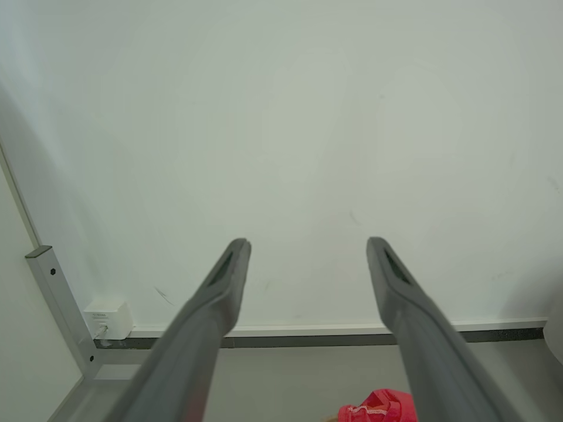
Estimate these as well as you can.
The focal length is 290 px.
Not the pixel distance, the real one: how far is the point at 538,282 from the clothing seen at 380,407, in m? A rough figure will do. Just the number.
0.54

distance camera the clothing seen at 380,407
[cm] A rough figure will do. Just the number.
43

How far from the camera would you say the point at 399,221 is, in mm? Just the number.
613

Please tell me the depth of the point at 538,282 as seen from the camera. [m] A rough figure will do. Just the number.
0.64

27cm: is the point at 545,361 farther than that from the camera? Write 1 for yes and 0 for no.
1

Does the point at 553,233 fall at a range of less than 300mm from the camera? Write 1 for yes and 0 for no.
0

